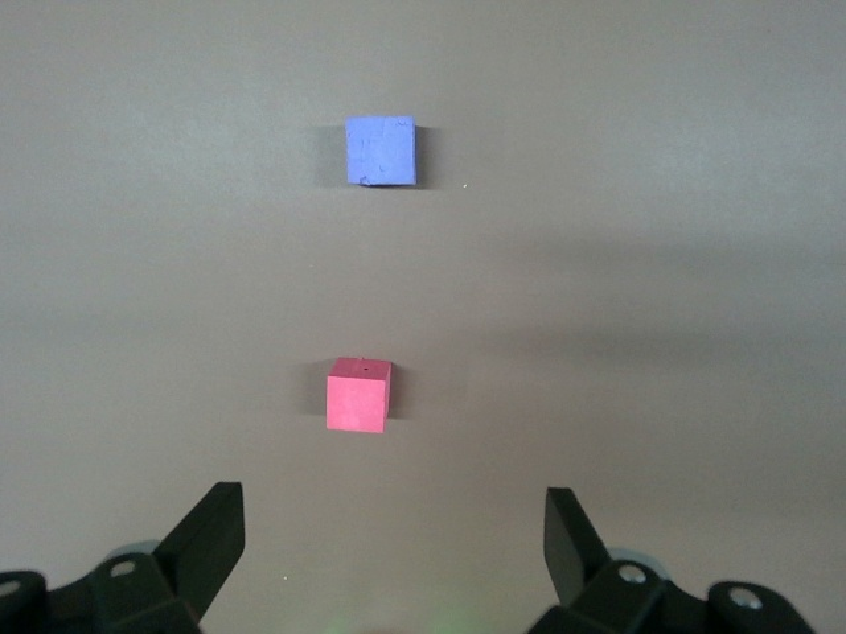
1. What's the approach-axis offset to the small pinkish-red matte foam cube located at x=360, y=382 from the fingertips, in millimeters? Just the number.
357
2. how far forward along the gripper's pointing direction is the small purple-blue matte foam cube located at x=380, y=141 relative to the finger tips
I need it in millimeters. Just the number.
319
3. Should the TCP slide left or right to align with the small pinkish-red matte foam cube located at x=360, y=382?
left
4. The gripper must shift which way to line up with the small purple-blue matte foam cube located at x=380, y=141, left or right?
left
